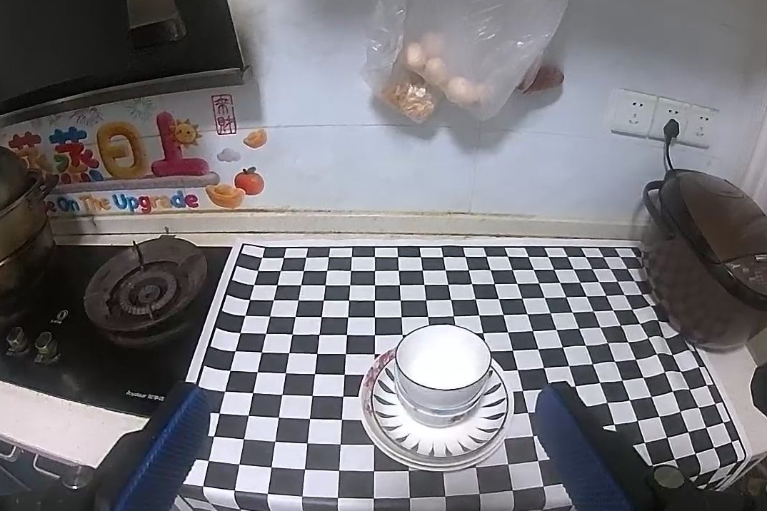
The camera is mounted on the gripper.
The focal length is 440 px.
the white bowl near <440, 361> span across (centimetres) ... 10.8
